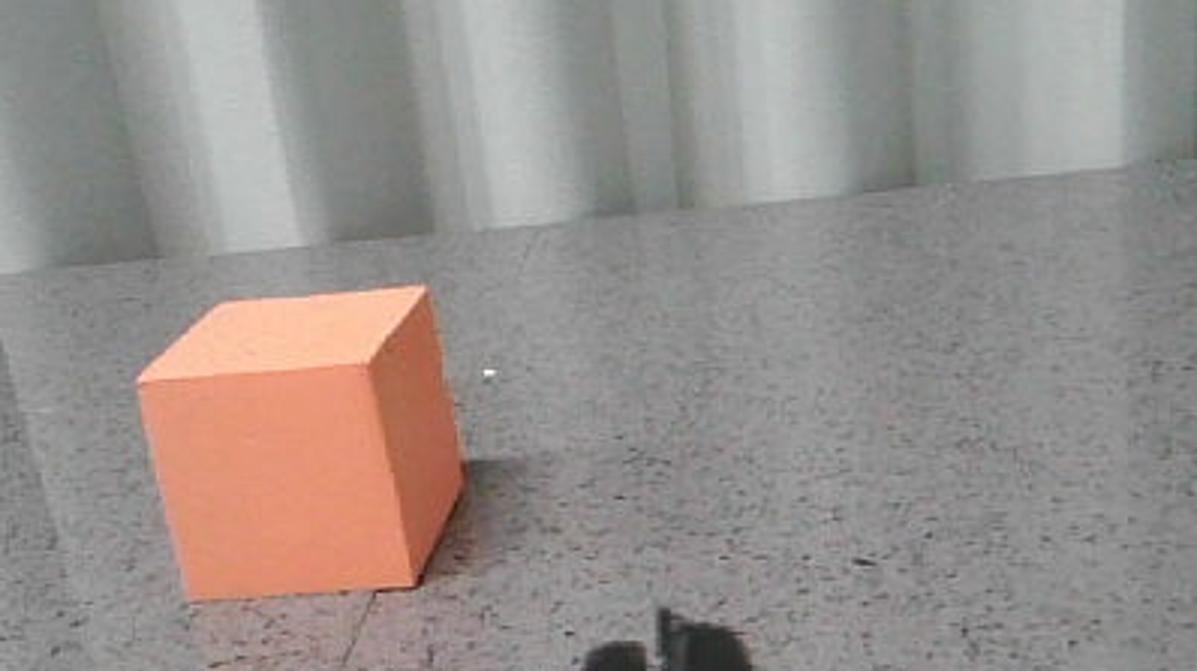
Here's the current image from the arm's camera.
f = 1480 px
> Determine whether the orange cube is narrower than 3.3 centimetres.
no
